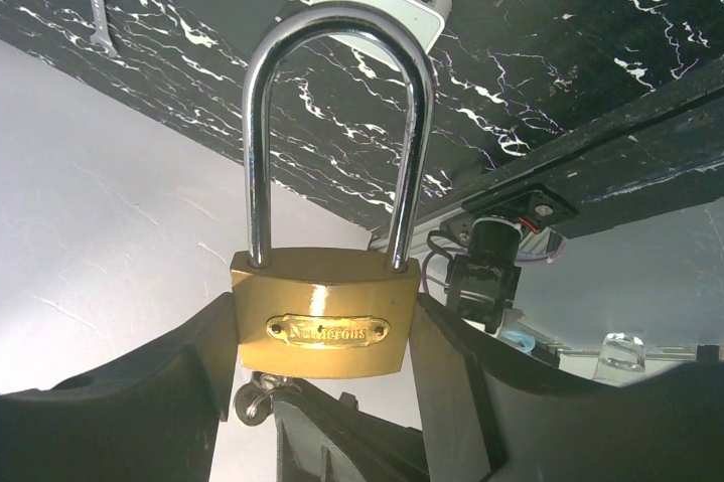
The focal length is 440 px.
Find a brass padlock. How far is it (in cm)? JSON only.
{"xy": [324, 299], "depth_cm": 12.9}
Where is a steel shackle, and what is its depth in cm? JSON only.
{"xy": [351, 22], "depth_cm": 9.5}
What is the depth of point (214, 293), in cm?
74.4
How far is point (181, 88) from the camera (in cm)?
57.9
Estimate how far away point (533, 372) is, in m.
0.08
